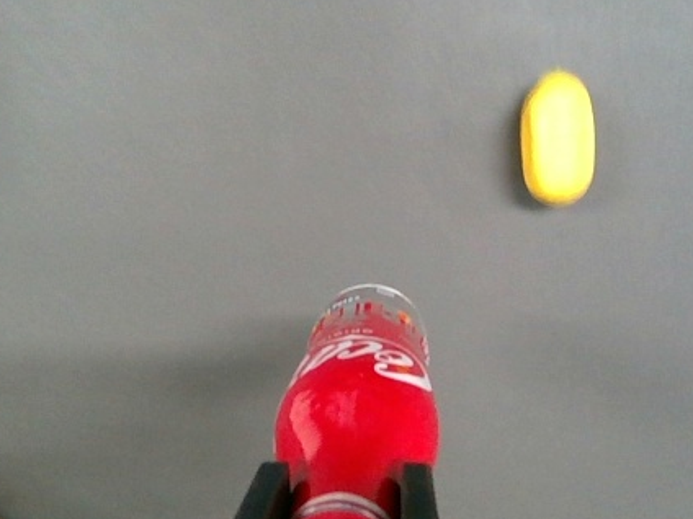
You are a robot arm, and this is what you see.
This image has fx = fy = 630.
Q1. In this picture, how far from the camera is the spot at pixel (98, 477)? In centimetres, please. A rough figure will do. Digits only.
A1. 52

Q2. Estimate how far from the lens the bottle is. In centimetres, please. A rough figure will do. Digits only.
A2. 15

Q3. what depth is the spot at pixel (599, 15) at
In centimetres, please. A rough figure will do. Digits only.
A3. 45

